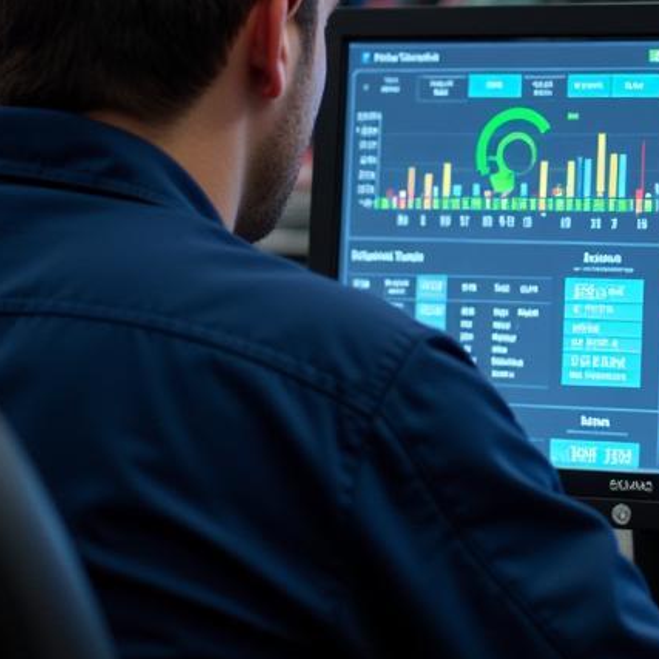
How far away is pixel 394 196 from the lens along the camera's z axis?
7.04 ft

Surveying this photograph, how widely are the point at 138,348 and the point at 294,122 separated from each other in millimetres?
317

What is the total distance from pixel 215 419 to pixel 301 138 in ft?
1.22

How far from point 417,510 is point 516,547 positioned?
0.06 meters

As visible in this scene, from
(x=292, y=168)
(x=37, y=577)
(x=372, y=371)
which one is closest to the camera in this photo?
(x=37, y=577)

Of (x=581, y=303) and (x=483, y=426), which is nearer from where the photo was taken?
(x=483, y=426)

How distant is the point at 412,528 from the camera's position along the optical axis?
1274 mm

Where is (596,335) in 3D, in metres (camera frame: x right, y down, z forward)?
(0.23, 0.01, 2.03)

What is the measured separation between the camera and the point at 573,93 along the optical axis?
2.06 meters

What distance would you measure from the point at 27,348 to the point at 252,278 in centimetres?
13

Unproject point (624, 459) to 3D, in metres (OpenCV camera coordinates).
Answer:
(0.25, 0.11, 2.02)

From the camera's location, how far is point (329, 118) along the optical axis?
2.17m

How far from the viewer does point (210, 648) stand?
128cm

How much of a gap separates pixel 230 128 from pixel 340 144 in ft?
2.26

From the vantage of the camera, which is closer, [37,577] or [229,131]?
[37,577]

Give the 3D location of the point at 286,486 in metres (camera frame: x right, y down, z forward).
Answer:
(-0.02, 0.09, 1.28)

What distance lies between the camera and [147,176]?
141 centimetres

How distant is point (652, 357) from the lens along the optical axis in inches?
79.1

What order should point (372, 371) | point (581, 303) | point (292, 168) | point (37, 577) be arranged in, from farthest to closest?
point (581, 303), point (292, 168), point (372, 371), point (37, 577)

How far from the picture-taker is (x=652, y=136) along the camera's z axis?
203cm

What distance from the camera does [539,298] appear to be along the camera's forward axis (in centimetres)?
206

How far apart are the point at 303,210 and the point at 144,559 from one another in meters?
3.89

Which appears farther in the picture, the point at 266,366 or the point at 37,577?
the point at 266,366
